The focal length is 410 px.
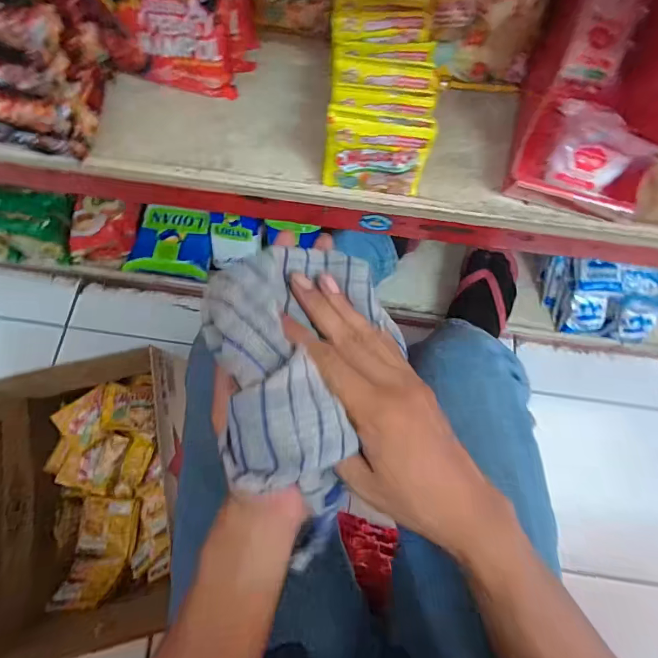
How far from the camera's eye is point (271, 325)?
239 millimetres

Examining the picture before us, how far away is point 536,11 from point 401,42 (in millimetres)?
128

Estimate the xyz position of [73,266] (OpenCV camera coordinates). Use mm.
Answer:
(-485, -121, 769)

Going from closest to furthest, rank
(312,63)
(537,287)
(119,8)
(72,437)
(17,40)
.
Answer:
(17,40)
(119,8)
(312,63)
(72,437)
(537,287)

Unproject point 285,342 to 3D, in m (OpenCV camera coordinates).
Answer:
(-0.025, 0.006, 0.235)

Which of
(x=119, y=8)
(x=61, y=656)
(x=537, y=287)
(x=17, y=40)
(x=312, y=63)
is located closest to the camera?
(x=17, y=40)

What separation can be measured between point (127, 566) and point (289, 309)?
606 mm

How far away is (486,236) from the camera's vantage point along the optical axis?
442 mm

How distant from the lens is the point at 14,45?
27.9 cm

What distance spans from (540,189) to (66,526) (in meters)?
0.79

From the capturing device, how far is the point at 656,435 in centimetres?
82.8

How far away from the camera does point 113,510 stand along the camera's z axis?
68.4 cm

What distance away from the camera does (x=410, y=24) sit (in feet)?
1.13

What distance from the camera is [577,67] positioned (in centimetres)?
40.0

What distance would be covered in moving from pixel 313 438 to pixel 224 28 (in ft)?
1.18

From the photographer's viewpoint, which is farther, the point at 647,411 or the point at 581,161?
the point at 647,411

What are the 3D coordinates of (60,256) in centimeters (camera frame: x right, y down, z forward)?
(-49.3, -13.6, 74.2)

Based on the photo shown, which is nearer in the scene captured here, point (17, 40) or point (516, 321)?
point (17, 40)

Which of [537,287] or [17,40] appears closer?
[17,40]

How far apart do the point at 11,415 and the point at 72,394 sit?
0.370 feet

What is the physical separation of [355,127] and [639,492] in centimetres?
91.2

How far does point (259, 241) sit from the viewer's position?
0.72 m

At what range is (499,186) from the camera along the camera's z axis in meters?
0.39
